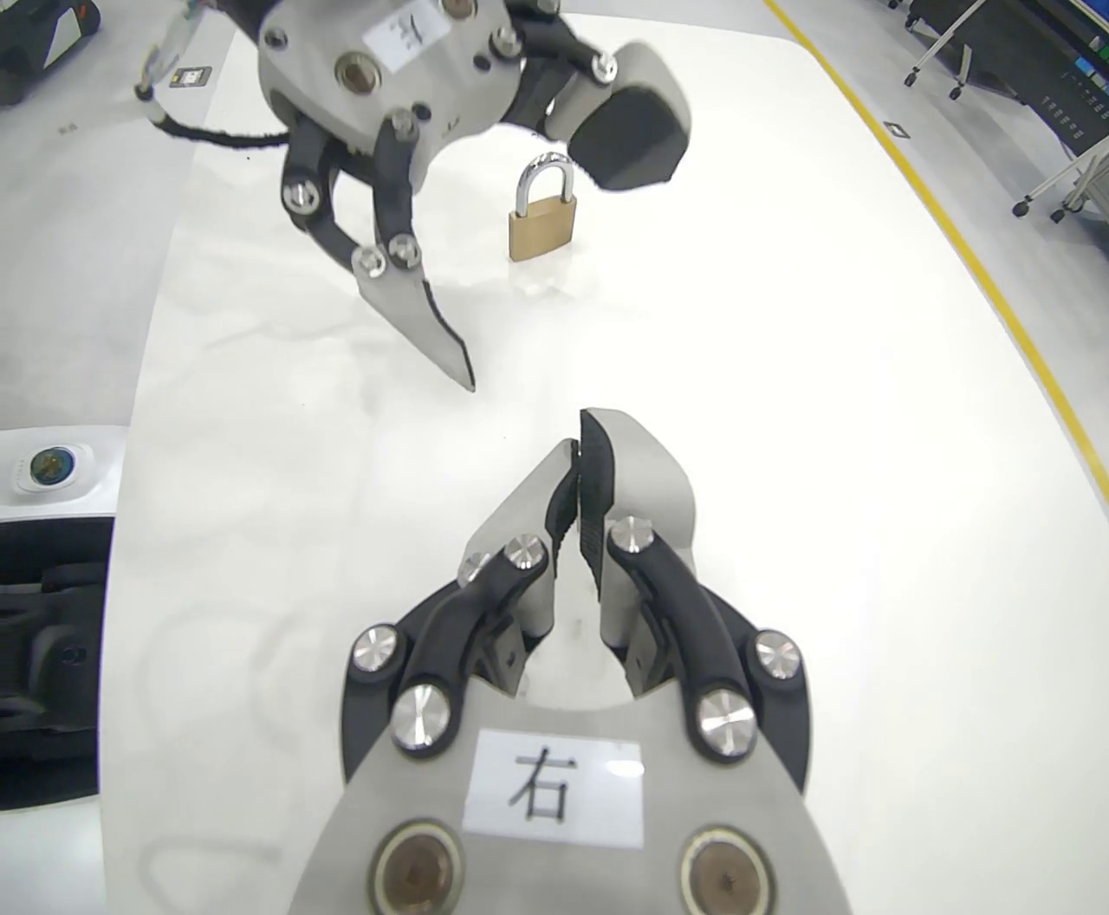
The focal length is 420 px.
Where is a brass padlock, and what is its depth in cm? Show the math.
Pixel: (541, 227)
Endpoints: (542, 154), (542, 254)
Size in pixels = 254 - 154 = 100 px
Real size ~ 5.7 cm
Distance = focal length * real size / size in pixels = 420 * 5.7 / 100 = 23.9 cm
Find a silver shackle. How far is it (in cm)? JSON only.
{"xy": [552, 160], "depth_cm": 22.3}
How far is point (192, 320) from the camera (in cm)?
22.4
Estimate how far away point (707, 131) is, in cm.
35.0
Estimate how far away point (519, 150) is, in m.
0.31
